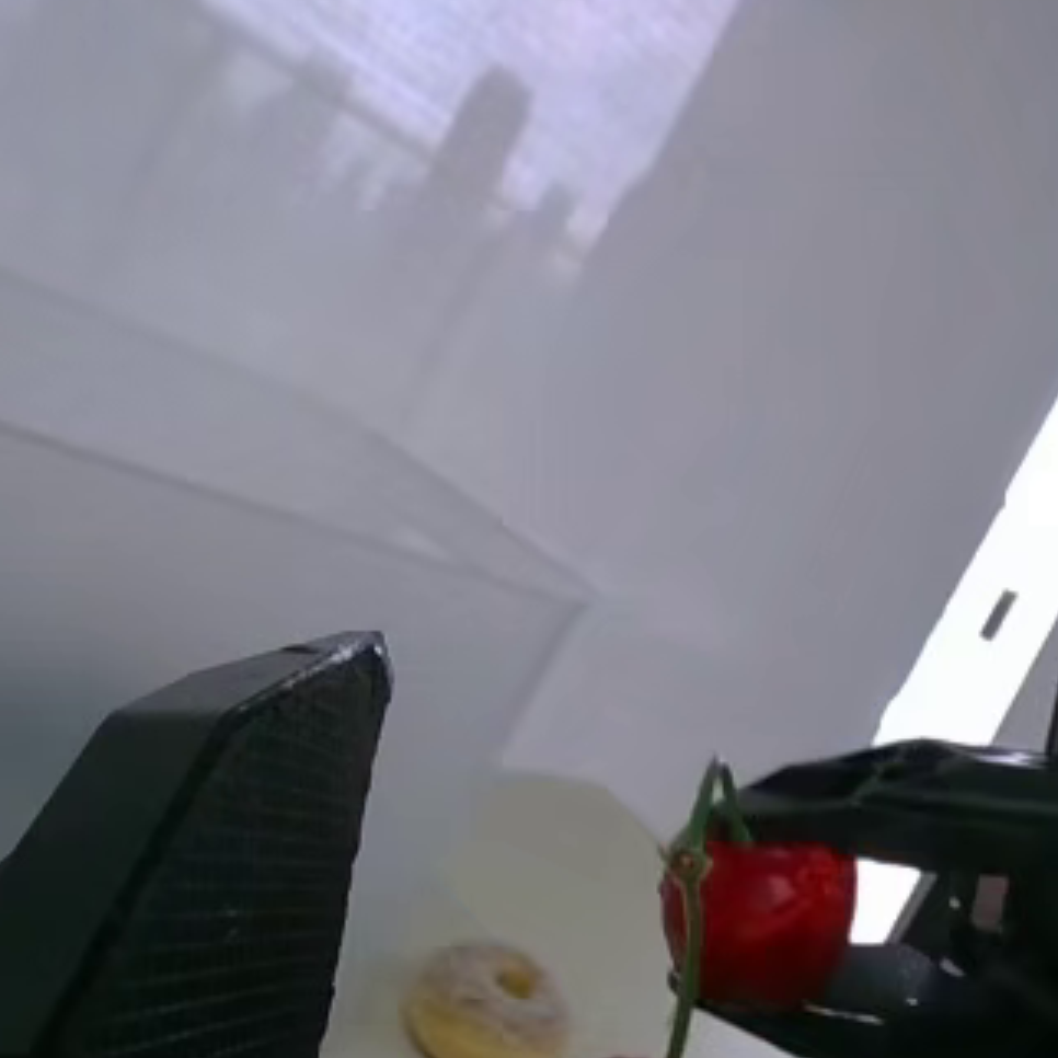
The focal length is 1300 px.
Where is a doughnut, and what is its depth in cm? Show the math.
Pixel: (484, 1003)
Endpoints: (405, 1015), (566, 1015)
Span in pixels = 566 − 405 = 161 px
Actual span ≈ 7.4 cm
Distance = focal length × actual span ÷ span in pixels = 1300 × 7.4 ÷ 161 = 59.8 cm
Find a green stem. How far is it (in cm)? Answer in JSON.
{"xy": [688, 859], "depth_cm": 18.8}
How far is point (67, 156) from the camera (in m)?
0.72
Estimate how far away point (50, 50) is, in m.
0.70
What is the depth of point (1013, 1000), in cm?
21.6
